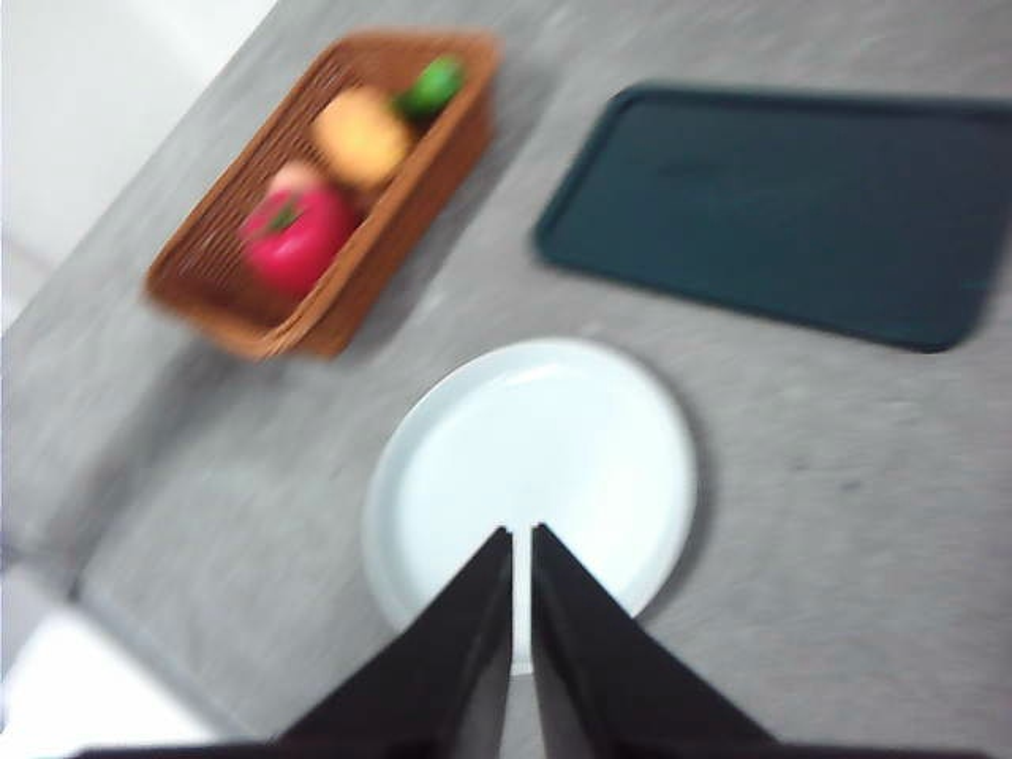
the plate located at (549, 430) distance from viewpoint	40.7 cm
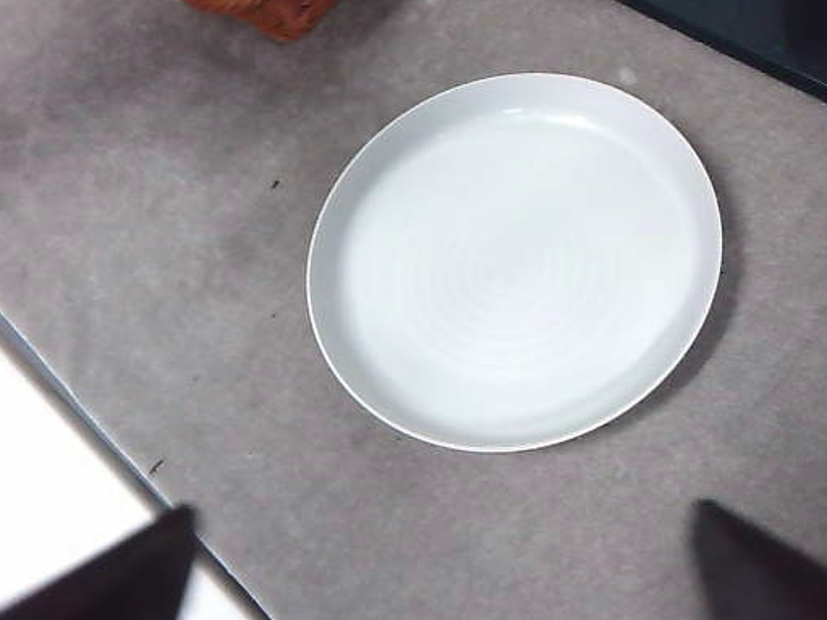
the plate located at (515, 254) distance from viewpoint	33.8 cm
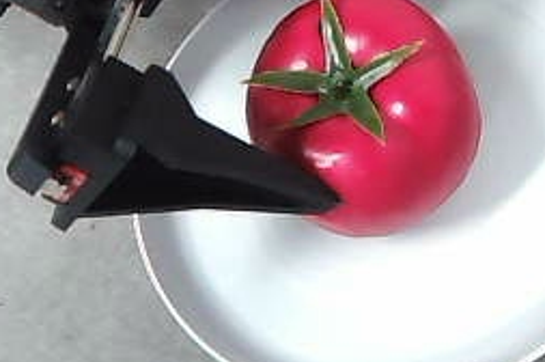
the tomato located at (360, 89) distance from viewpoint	29.0 cm
